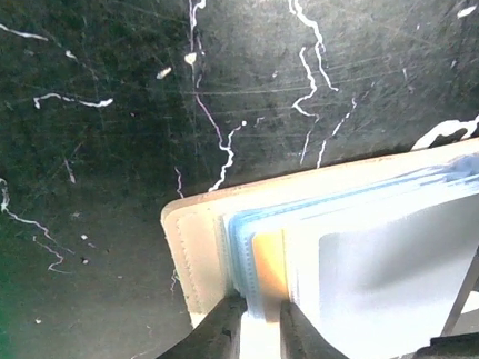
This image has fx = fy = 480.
(1) If I want to set a napkin beside the glossy greyish card at pixel (391, 270) on the side facing the orange-tan card at pixel (269, 265), which side of the glossy greyish card at pixel (391, 270) is that in the image, left or right? Return JSON.
Solution: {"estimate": "left"}
(2) With only leftward moves allowed in the camera's view, which of the glossy greyish card at pixel (391, 270) or the orange-tan card at pixel (269, 265) should be moved to close the gap between them? Return JSON.
Solution: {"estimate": "the glossy greyish card"}
